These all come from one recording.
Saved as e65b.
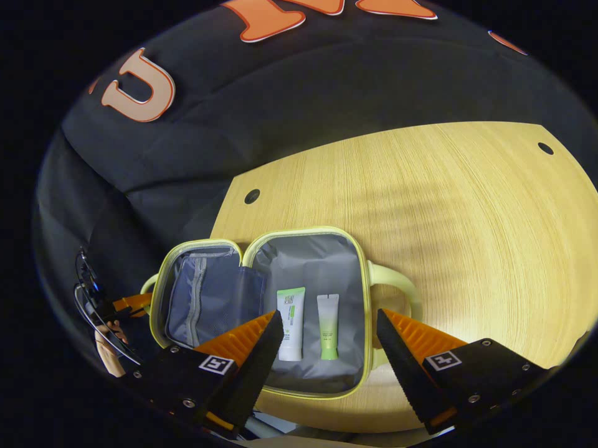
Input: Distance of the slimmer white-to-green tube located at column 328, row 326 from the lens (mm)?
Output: around 268 millimetres
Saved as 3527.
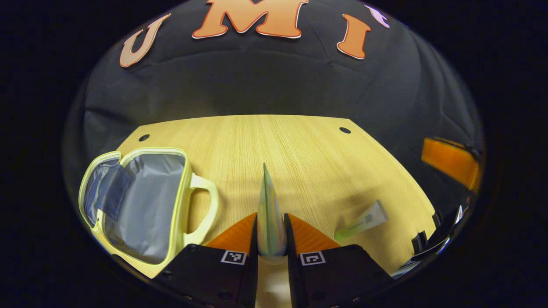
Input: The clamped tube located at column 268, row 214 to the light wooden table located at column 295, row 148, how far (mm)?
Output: around 342 millimetres
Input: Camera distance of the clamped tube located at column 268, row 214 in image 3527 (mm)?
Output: around 105 millimetres
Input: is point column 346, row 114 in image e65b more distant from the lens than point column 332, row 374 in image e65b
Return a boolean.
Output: true
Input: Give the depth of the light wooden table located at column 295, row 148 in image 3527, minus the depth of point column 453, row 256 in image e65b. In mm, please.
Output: 189 millimetres
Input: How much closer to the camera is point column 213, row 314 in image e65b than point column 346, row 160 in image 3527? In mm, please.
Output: 53 millimetres
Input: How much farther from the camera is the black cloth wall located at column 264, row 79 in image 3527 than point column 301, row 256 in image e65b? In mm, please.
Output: 113 millimetres
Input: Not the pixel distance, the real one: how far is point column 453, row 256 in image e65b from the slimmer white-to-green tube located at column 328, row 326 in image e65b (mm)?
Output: around 236 millimetres
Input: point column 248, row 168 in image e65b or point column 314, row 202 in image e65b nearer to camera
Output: point column 314, row 202 in image e65b
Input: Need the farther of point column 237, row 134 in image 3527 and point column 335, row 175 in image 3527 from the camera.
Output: point column 237, row 134 in image 3527
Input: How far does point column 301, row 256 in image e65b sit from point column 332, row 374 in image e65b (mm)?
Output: around 245 millimetres
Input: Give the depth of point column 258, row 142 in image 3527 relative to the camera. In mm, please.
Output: around 446 millimetres
